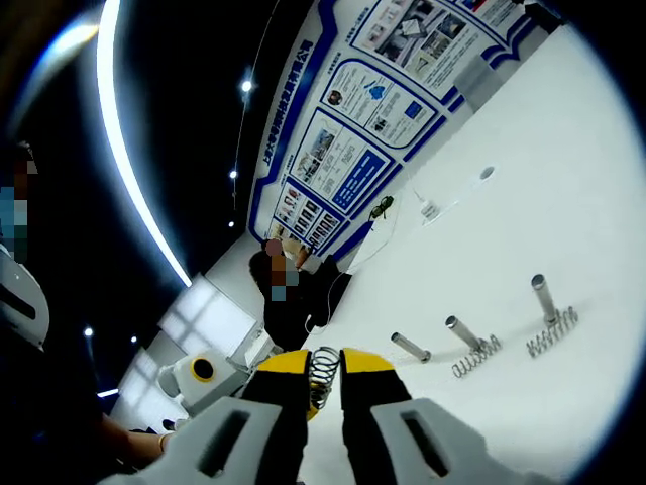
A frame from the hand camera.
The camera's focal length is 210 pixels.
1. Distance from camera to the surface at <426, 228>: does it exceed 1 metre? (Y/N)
N
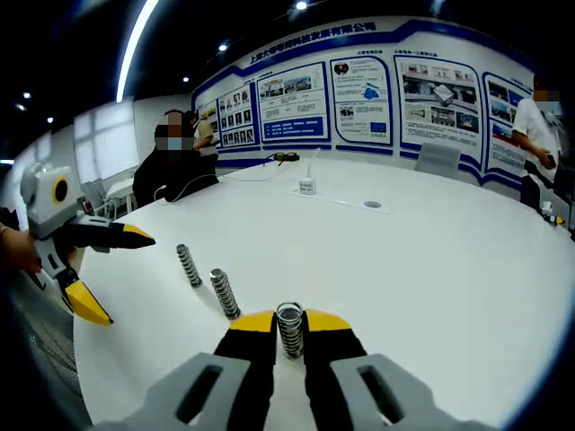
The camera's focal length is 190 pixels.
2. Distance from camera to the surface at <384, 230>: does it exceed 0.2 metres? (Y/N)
Y
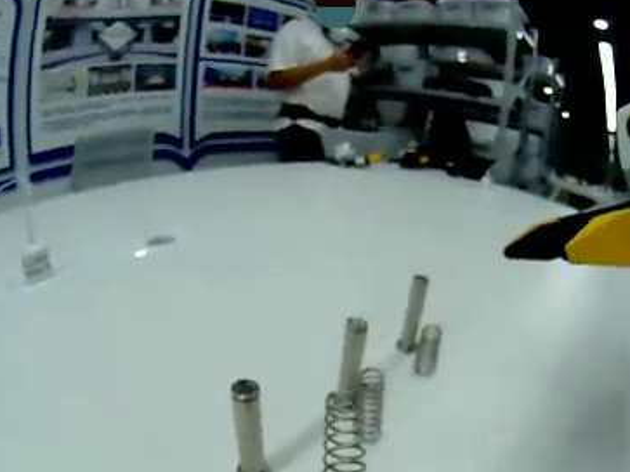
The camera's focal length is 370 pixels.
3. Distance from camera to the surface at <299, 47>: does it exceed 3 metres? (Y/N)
N
